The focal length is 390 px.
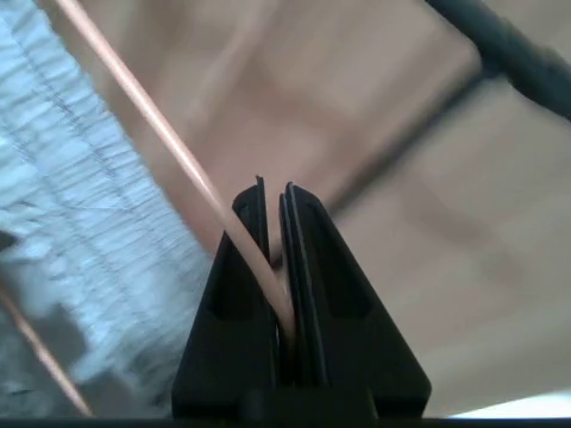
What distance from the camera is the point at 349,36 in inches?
23.70

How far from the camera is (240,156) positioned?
2.567 ft

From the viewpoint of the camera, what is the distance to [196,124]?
75.2cm

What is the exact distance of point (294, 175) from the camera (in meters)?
0.779

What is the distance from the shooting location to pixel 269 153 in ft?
2.510

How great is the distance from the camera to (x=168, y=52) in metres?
0.663

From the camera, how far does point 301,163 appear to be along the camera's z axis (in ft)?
2.502
